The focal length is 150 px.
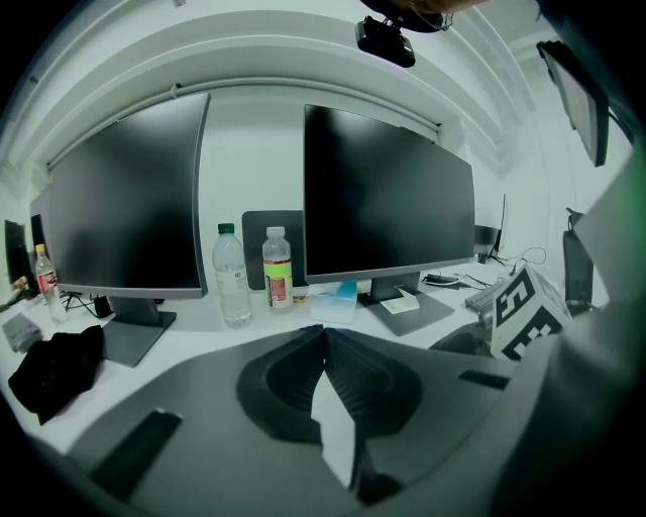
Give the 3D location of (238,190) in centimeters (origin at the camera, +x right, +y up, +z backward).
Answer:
(-36.8, 29.0, -58.3)

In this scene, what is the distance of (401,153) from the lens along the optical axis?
25.5 cm

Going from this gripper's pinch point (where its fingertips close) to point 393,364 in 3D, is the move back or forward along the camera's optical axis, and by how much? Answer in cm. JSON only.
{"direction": "back", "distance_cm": 5.2}

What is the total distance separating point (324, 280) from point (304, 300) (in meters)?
0.180

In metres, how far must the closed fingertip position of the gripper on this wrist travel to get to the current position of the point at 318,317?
0.232

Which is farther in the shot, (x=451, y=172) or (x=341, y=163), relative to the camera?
(x=451, y=172)

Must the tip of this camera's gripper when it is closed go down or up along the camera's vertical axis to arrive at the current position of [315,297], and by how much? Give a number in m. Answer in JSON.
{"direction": "down", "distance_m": 0.033}

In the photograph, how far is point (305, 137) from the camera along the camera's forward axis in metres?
0.210

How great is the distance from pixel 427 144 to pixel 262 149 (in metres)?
0.634

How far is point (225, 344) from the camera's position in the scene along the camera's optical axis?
233mm

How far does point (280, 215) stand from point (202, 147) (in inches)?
22.55

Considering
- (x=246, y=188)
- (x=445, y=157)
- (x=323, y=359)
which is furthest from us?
(x=246, y=188)

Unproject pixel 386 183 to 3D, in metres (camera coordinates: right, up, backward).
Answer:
(0.117, 0.137, -0.256)

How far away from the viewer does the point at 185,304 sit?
0.341 m

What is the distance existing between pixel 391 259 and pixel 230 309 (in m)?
0.336

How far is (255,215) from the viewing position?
390 millimetres

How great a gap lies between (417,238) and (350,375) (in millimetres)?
308

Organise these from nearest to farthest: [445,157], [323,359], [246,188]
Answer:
[323,359] < [445,157] < [246,188]

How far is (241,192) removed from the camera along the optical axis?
0.589 m

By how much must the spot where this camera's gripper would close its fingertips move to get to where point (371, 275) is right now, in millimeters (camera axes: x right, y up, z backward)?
(83, 19, -167)

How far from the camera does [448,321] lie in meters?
0.284

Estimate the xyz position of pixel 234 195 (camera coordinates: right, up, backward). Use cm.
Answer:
(-38.5, 26.8, -58.3)

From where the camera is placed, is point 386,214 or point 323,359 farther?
point 386,214

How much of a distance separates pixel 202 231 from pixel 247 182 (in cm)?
30.0

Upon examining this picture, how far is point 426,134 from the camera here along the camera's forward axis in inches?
31.20

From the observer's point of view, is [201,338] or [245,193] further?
[245,193]

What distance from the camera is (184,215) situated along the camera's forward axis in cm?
15.8
